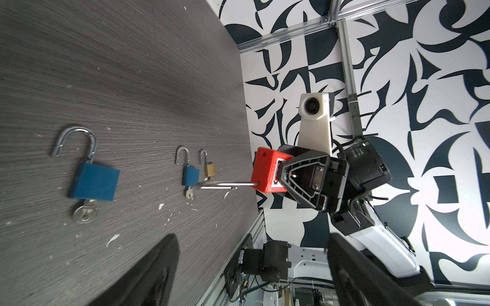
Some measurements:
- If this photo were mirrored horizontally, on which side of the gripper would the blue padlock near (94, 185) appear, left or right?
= right
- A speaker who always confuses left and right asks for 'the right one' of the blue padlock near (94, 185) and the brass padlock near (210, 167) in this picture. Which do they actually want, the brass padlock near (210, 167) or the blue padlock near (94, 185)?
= the blue padlock
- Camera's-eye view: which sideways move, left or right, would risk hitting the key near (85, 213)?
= left
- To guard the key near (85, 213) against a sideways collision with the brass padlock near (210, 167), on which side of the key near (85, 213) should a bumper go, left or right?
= right
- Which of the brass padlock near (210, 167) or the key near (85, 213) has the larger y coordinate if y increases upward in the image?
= the brass padlock
